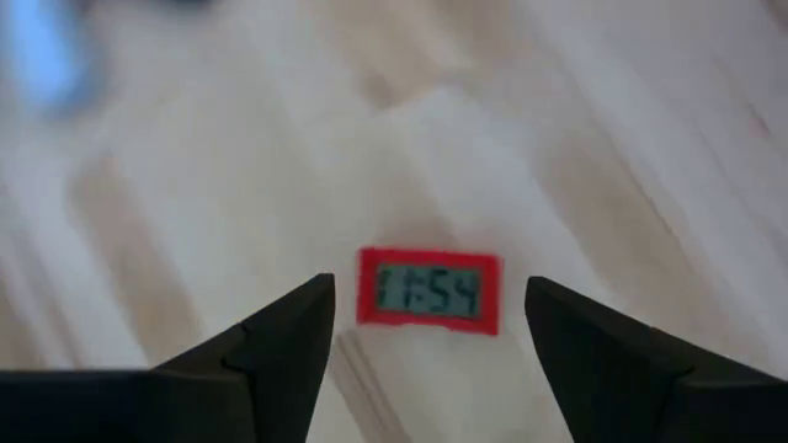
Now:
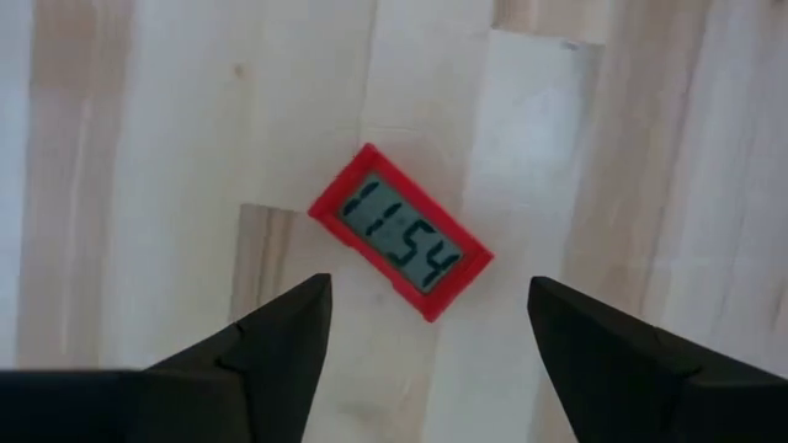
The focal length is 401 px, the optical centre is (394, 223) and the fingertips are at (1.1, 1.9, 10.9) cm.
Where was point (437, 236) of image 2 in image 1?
[452, 273]
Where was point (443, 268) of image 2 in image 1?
[477, 292]
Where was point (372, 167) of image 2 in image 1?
[377, 261]
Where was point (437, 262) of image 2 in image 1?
[468, 289]
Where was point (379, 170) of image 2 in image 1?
[382, 259]
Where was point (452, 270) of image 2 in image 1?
[483, 288]
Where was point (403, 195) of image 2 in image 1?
[409, 263]
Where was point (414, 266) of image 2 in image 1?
[454, 304]
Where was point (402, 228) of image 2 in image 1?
[425, 285]
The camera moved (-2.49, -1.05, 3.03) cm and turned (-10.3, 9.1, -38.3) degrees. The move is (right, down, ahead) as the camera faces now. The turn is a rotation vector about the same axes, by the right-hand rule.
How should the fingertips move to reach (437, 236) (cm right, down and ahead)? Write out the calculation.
Match in image 1: (452, 273)
Lens distortion: small
Without the rotation = (452, 273) rotated by (10.3, -9.1, 38.3) degrees = (372, 210)
Shift in x = 372 - 437 = -65 px
Pixels from centre = 372 - 394 = -22 px
Depth = (focal length * move right - pixels from centre * move ahead) / shift = (401 * (-2.49) - (-22) * 3.03) / (-65) = (-998.49 - (-66.66)) / (-65) = -931.83 / (-65) = 14.3 cm
Right of the camera = (x - centre x) * depth / focal length = (437 - 394) * 14.3 / 401 = 1.5 cm
Down from the camera = (y - centre y) * depth / focal length = (236 - 223) * 14.3 / 401 = 0.5 cm
From the fingertips = (right, down, depth) - fingertips = (1.5, 0.5, 14.3) - (1.1, 1.9, 10.9) = (0.4, -1.4, 3.4) cm
Would the fingertips close on that exact spot? no
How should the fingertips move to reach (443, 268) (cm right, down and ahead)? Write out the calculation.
Match in image 1: (477, 292)
Lens distortion: small
Without the rotation = (477, 292) rotated by (10.3, -9.1, 38.3) degrees = (380, 239)
Shift in x = 380 - 443 = -63 px
Pixels from centre = 380 - 394 = -14 px
Depth = (focal length * move right - pixels from centre * move ahead) / shift = (401 * (-2.49) - (-14) * 3.03) / (-63) = (-998.49 - (-42.42)) / (-63) = -956.07 / (-63) = 15.2 cm
Right of the camera = (x - centre x) * depth / focal length = (443 - 394) * 15.2 / 401 = 1.9 cm
Down from the camera = (y - centre y) * depth / focal length = (268 - 223) * 15.2 / 401 = 1.7 cm
From the fingertips = (right, down, depth) - fingertips = (1.9, 1.7, 15.2) - (1.1, 1.9, 10.9) = (0.8, -0.2, 4.3) cm
Would the fingertips close on that exact spot? no
